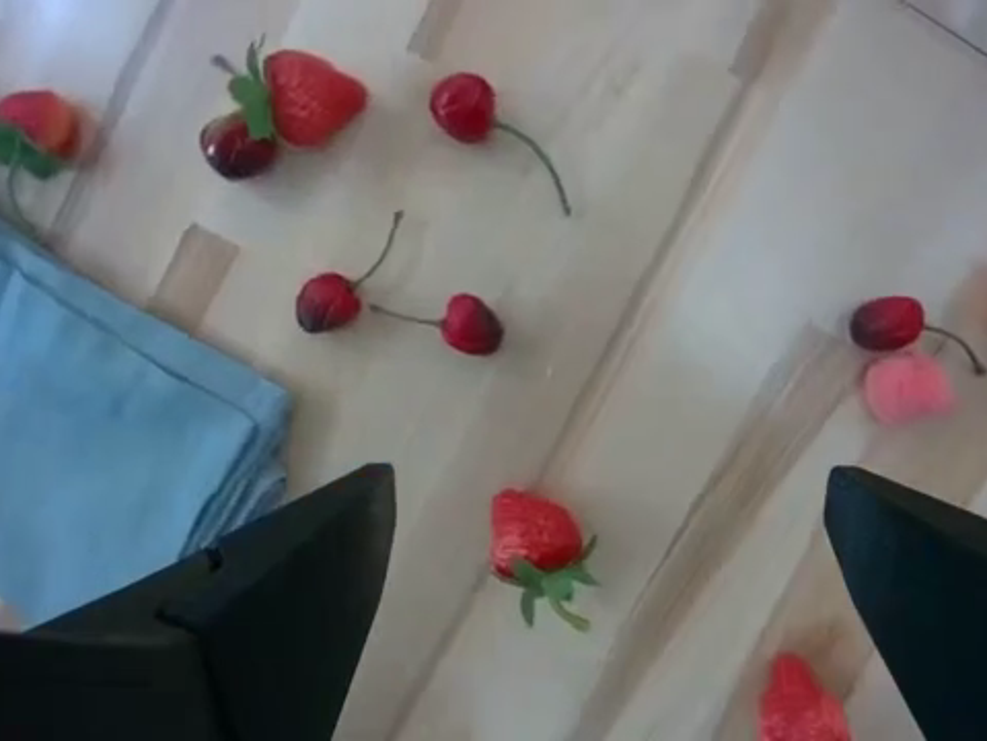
Seen from the wrist camera, is moving the blue cloth at column 54, row 445 toward the strawberry at column 537, row 540 a move to the right or to the left?
Right.

Would the fingertips stop short of being level with the blue cloth at column 54, row 445 if the gripper moved 6 cm the way it points?
Yes.

Down or up — which way should the gripper shift in the frame to retreat from the strawberry at column 537, row 540?
Up.

